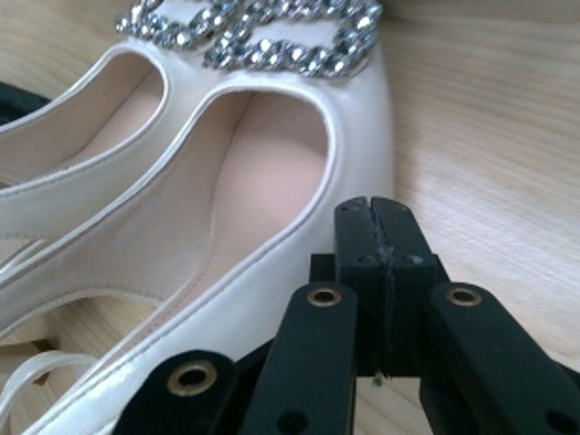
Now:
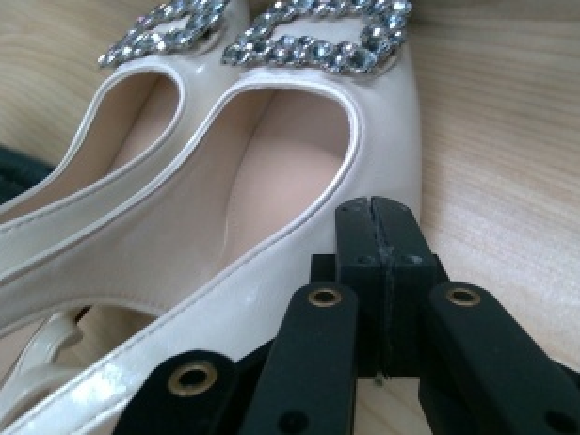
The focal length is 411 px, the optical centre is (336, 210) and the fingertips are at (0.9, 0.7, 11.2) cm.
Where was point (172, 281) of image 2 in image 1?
[163, 272]
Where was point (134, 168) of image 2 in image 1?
[118, 155]
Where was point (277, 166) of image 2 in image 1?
[260, 162]
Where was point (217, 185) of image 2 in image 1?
[202, 180]
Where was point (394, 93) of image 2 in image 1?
[367, 93]
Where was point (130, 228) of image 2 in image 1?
[122, 224]
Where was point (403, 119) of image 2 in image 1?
[377, 118]
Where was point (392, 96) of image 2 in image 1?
[365, 97]
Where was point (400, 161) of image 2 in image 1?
[376, 157]
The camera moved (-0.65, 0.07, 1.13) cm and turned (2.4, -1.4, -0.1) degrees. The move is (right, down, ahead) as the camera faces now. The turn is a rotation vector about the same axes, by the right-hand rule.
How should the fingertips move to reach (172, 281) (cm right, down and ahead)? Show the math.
In image 1: (163, 272)
Lens distortion: small
With the camera's turn undone = (163, 272) rotated by (-2.4, 1.4, 0.1) degrees = (173, 289)
Parallax in y = 289 - 281 = 8 px, too small to triangulate
Depth ≈ 14.0 cm
Right of the camera = (x - centre x) · depth / focal length = (172 - 336) · 14.0 / 411 = -5.6 cm
Down from the camera = (y - centre y) · depth / focal length = (281 - 210) · 14.0 / 411 = 2.4 cm
Offset = (right, down, depth) - fingertips = (-5.6, 2.4, 14.0) - (0.9, 0.7, 11.2) = (-6.5, 1.7, 2.8) cm
Between the fingers? no
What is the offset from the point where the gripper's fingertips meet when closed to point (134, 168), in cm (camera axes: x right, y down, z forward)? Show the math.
In image 1: (118, 155)
Lens distortion: small
With the camera's turn undone = (118, 155) rotated by (-2.4, 1.4, 0.1) degrees = (132, 173)
Parallax in y = 173 - 168 = 5 px, too small to triangulate
Depth ≈ 12.9 cm
Right of the camera = (x - centre x) · depth / focal length = (134 - 336) · 12.9 / 411 = -6.3 cm
Down from the camera = (y - centre y) · depth / focal length = (168 - 210) · 12.9 / 411 = -1.3 cm
Offset = (right, down, depth) - fingertips = (-6.3, -1.3, 12.9) - (0.9, 0.7, 11.2) = (-7.2, -2.0, 1.7) cm
Between the fingers? no
